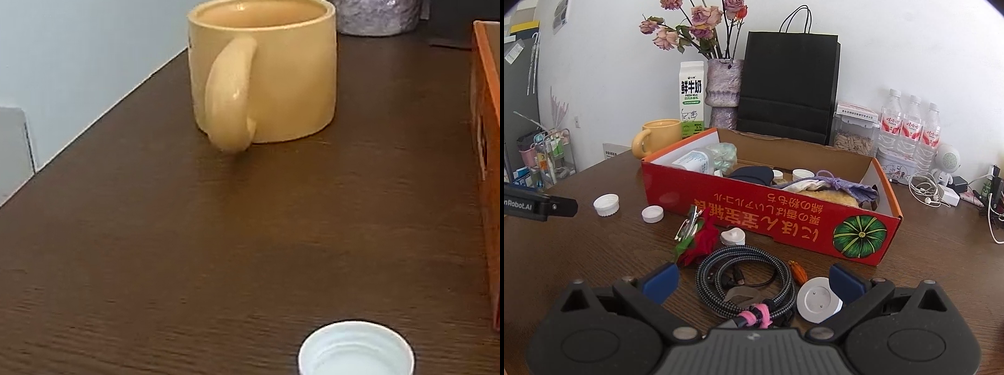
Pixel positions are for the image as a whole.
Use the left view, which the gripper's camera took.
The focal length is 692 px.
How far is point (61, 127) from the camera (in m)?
0.896
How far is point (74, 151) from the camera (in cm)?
42.9
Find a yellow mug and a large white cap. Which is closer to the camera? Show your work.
Yellow mug: at (263, 68), depth ≈ 39.9 cm
Large white cap: at (355, 372), depth ≈ 24.4 cm
Depths: 24.4 < 39.9
Closer to the camera: large white cap
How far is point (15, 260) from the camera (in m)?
0.326
